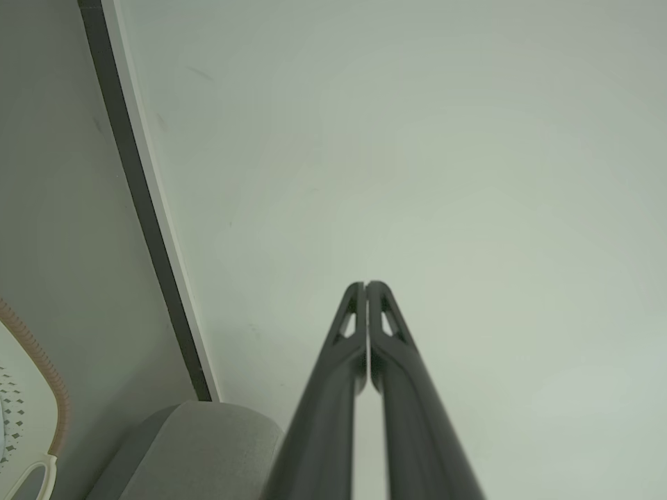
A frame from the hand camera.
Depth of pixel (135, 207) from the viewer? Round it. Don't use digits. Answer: seventy-four centimetres
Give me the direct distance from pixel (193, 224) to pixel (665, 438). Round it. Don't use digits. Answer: one hundred forty-three centimetres
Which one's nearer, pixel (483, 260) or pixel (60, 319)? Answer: pixel (60, 319)
